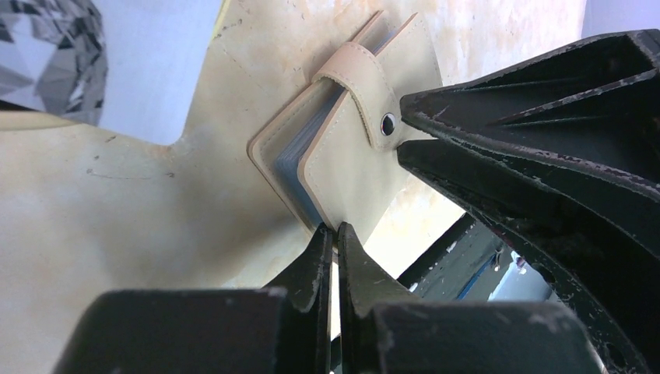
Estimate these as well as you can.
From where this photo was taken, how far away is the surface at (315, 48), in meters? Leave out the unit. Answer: 0.141
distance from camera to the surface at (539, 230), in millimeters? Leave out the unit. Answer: 132
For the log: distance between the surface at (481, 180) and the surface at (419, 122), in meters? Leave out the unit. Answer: 0.042
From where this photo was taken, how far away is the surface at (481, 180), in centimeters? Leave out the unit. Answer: 14.6
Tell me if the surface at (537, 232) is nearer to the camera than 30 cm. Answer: yes
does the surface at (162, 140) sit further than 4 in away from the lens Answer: no
